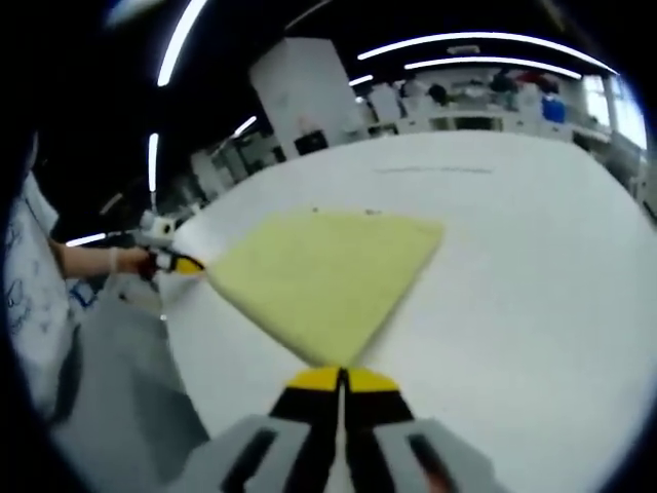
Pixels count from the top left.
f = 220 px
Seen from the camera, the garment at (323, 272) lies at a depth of 256 mm.
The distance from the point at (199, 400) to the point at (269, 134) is 3891 mm.
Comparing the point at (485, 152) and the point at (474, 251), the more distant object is the point at (485, 152).
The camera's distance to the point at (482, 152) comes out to 431 mm.
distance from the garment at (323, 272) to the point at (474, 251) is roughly 175 mm
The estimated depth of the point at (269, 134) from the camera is 3053 mm.
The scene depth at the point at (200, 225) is 890 mm.
